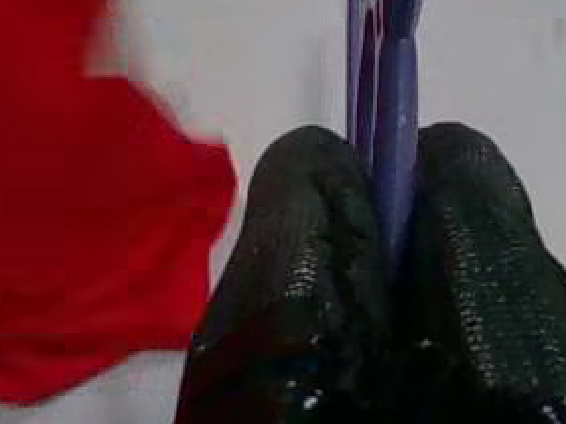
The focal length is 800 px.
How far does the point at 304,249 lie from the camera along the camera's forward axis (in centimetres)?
6.9

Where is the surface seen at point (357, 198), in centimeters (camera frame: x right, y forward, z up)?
(0.7, 7.7, 0.1)

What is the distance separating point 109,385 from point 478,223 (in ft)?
0.647

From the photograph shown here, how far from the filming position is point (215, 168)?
300mm

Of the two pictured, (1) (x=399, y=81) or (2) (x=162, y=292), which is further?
(2) (x=162, y=292)

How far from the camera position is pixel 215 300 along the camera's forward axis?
0.233 feet

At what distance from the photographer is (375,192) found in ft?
0.258

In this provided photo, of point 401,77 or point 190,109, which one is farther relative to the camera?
point 190,109

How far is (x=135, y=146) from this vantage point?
251 millimetres

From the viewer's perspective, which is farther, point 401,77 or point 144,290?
point 144,290

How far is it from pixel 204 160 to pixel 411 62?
21.7 centimetres

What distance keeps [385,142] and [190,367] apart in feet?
0.094

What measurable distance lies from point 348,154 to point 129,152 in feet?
0.571

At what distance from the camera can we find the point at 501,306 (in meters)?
0.064

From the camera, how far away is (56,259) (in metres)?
0.243

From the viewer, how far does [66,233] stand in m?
0.241

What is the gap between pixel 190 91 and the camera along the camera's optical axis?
0.361m

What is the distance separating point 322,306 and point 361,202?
0.052ft

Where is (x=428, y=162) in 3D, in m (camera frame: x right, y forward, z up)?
(0.015, 0.080, 0.005)

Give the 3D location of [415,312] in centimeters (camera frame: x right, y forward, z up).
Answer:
(1.1, 6.8, -0.8)

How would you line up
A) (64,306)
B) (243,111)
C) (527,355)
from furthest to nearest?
(243,111) > (64,306) > (527,355)

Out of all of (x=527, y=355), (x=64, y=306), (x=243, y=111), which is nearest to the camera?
(x=527, y=355)

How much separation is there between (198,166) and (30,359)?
83 millimetres
